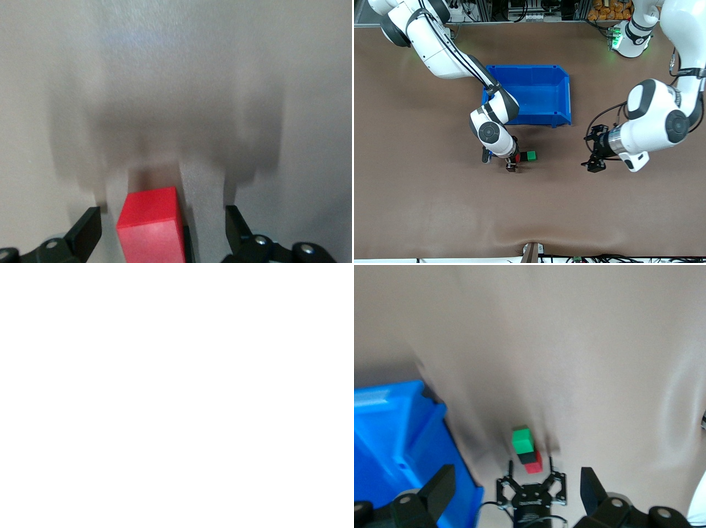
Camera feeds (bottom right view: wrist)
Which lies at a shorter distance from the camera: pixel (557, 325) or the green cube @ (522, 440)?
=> pixel (557, 325)
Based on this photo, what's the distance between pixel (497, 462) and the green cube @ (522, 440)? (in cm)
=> approximately 13.2 cm
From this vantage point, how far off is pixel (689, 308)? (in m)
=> approximately 0.306 m
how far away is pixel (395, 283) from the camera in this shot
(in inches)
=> approximately 12.1 in
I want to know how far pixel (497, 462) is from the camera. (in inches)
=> approximately 20.1 in
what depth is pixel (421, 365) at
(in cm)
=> approximately 37.9 cm
